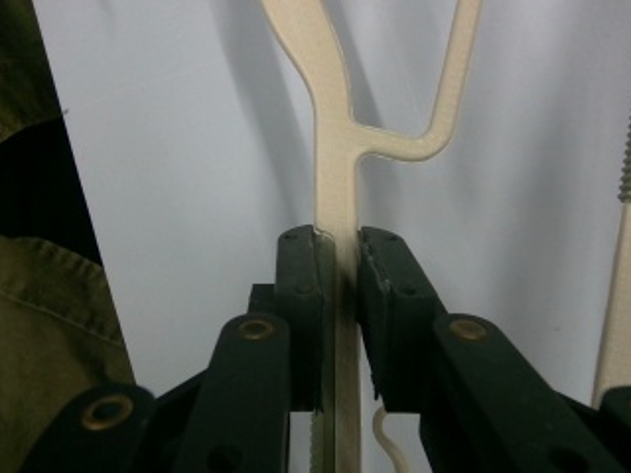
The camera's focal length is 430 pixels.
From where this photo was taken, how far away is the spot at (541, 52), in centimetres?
14.3 cm
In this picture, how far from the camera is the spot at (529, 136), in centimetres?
14.1 cm
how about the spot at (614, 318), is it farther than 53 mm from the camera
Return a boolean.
True
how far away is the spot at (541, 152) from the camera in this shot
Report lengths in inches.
5.5 in
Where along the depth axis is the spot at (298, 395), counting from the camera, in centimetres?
7.3 cm
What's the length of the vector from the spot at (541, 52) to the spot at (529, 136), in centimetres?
2.9 cm
